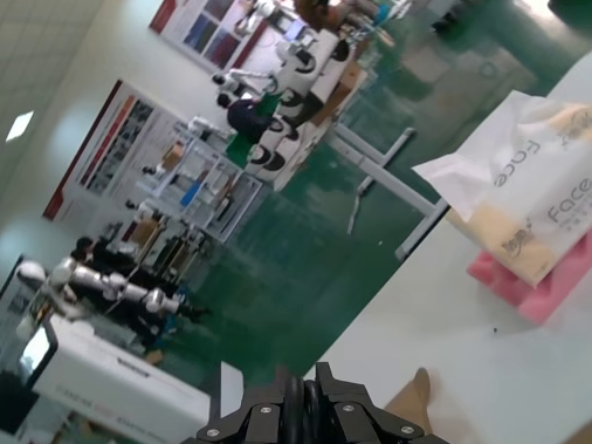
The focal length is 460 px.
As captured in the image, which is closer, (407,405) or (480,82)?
(407,405)

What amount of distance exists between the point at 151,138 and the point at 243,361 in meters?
4.154

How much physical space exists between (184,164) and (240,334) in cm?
326.2

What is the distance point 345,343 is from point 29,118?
6885 millimetres

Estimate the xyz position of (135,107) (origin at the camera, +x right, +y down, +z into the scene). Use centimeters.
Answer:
(-228.3, -162.7, 642.6)

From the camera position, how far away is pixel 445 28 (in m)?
3.482

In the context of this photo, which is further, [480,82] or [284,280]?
[284,280]

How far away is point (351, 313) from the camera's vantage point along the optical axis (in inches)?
98.78

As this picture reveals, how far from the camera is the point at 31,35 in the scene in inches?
206.54

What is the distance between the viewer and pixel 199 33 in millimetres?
6117

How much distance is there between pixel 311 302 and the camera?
3.018m

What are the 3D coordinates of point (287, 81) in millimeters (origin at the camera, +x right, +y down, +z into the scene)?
(-34, -541, 1756)

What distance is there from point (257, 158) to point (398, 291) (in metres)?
1.360

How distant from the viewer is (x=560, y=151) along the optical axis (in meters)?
0.396

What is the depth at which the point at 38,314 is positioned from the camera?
2485 mm

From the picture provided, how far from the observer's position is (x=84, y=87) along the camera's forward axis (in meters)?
6.378

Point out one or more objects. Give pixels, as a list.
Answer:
- cable [310,428]

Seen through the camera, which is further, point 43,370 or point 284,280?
point 284,280
